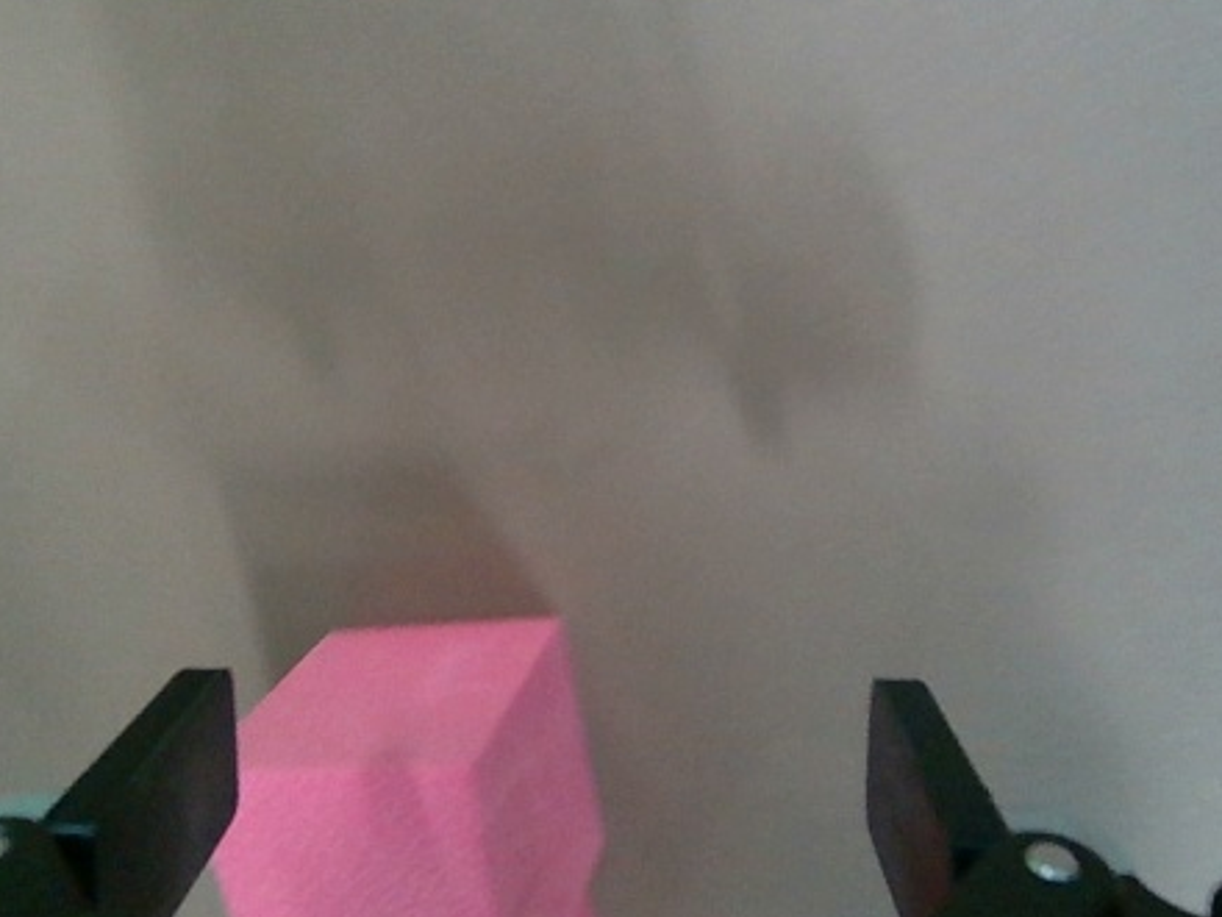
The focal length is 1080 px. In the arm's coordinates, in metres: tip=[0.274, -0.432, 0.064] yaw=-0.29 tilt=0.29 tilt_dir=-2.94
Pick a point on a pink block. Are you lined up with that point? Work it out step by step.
Pink block: at (412, 835)
Spot straight below the gripper: (662, 537)
Offset right in the image ≈ -0.032 m
Offset up in the image ≈ -0.033 m
Image right, in the arm's axes = (cos(yaw), sin(yaw)) = (cos(-0.29), sin(-0.29)) = (0.958, -0.286)
Image up, in the arm's axes = (-sin(yaw), cos(yaw)) = (0.286, 0.958)
Move = offset right · image right + offset up · image up = -0.032 · (0.958, -0.286) + (-0.033) · (0.286, 0.958) = (-0.040, -0.022) m
New position = tip + move = (0.274, -0.432) + (-0.040, -0.022) = (0.234, -0.454) m
Length of the move = √((-0.040)² + (-0.022)²) = 0.046 m
Lined up (within 0.02 m)? 0.046 ≥ 0.02, so no
